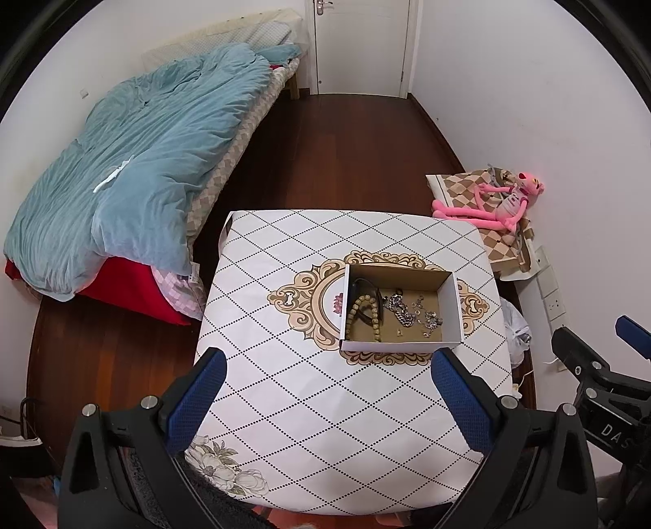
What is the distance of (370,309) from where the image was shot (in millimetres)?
417

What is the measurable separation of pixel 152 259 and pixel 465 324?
62.3 centimetres

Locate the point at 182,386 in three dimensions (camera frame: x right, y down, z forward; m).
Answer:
(-0.054, 0.041, 0.075)

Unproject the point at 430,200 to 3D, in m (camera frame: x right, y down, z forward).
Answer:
(0.543, -0.401, 1.194)

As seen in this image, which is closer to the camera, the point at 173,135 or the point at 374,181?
the point at 173,135

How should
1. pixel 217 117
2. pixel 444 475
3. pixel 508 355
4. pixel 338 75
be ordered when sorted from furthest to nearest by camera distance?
1. pixel 338 75
2. pixel 217 117
3. pixel 508 355
4. pixel 444 475

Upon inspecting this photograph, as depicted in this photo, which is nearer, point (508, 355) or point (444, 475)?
point (444, 475)

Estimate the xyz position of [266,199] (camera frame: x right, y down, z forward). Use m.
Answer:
(-0.307, -0.389, 1.195)

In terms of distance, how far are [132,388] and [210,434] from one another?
0.753 m

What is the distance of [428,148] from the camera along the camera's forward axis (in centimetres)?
145.2

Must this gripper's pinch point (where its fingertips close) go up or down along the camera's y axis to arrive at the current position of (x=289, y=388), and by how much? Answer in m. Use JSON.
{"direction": "down", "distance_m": 0.139}

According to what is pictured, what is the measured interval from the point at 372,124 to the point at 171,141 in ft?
5.100

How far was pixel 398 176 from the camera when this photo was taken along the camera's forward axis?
1280 millimetres

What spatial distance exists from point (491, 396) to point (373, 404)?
312mm

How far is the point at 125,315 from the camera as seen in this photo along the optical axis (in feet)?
2.848

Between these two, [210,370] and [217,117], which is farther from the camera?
[217,117]

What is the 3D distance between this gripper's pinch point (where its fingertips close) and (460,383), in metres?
0.072

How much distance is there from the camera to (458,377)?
83 mm

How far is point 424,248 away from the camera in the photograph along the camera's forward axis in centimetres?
48.0

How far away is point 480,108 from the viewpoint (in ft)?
2.888

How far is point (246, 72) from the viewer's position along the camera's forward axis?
0.864 metres

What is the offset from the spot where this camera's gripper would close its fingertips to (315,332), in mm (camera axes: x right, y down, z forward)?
(-18, 57, 271)

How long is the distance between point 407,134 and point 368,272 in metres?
1.625

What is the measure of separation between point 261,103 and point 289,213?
2.600ft

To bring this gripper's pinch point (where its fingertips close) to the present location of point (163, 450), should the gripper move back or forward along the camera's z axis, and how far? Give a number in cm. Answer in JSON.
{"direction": "back", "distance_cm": 8.6}

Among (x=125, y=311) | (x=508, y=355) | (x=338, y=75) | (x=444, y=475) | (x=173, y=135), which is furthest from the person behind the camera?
(x=338, y=75)

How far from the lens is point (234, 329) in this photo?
15.86 inches
